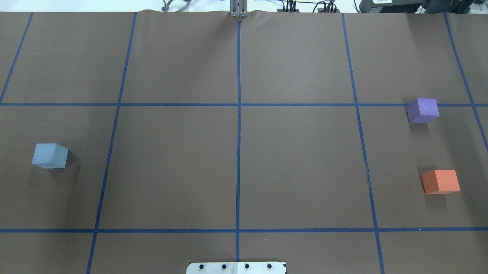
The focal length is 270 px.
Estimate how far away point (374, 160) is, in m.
0.84
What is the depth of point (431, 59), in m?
0.98
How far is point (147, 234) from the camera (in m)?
0.75
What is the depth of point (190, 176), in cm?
81.6
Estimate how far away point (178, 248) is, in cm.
74.0
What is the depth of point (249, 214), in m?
0.78
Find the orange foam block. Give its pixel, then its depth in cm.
(434, 182), 76.4 cm
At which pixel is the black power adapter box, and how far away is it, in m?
(366, 6), 1.141 m
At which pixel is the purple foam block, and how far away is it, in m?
(419, 110), 0.839 m
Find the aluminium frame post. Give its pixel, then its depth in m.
(238, 8), 0.986 m
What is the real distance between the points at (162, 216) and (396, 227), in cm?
67.2
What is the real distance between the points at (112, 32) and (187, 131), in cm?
50.6
